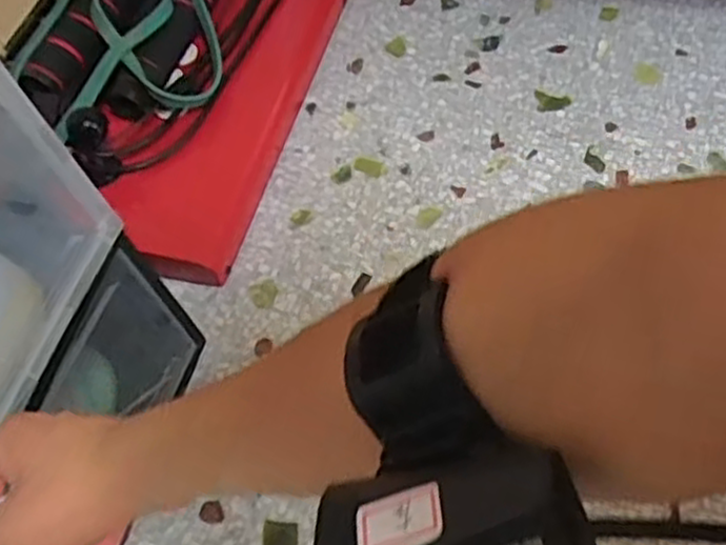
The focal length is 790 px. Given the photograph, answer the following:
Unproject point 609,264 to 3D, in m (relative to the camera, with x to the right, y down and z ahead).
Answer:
(0.064, -0.002, 0.200)

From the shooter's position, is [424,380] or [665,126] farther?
[665,126]

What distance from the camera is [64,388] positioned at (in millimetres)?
630

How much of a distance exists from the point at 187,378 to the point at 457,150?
1.105ft

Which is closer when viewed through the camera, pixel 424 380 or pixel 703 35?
pixel 424 380

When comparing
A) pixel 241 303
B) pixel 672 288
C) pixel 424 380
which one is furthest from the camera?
pixel 241 303

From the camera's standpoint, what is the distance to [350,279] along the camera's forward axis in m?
0.733

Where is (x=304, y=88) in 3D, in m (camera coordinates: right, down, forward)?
(-0.062, -0.199, 0.851)

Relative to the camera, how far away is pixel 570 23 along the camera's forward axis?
87.3cm

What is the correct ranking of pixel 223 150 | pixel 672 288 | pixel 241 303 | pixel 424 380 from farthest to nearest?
pixel 223 150
pixel 241 303
pixel 424 380
pixel 672 288

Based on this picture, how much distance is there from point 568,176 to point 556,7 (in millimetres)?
248

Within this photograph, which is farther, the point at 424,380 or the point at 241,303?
the point at 241,303

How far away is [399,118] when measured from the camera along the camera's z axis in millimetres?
820

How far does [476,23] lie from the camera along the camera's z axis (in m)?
0.873

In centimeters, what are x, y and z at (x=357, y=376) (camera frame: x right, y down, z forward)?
(-0.1, 3.0, 23.6)

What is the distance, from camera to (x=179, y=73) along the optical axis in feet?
2.690

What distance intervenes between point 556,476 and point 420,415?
0.043 metres

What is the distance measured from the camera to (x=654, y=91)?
2.621 feet

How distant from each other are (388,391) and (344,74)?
27.30 inches

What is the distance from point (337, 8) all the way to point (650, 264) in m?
0.787

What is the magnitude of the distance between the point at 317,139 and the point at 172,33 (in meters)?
0.185

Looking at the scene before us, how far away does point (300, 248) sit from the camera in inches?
29.84

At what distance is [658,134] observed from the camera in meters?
0.777
